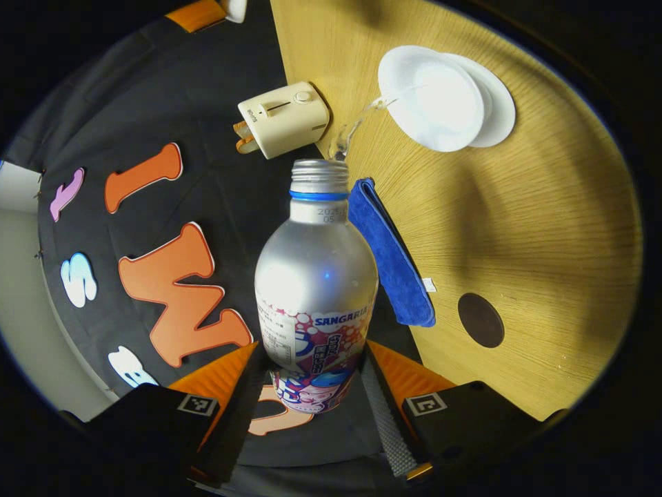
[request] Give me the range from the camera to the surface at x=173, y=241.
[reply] 434 millimetres
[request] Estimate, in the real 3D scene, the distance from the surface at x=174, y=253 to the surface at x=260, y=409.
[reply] 526 millimetres
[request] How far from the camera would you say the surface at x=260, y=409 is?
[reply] 427 millimetres
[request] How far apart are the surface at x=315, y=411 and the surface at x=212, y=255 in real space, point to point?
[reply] 437 millimetres
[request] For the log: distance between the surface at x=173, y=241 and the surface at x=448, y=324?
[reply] 606 millimetres
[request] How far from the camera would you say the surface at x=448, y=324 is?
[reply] 300 millimetres
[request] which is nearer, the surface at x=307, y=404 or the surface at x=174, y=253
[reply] The surface at x=307, y=404
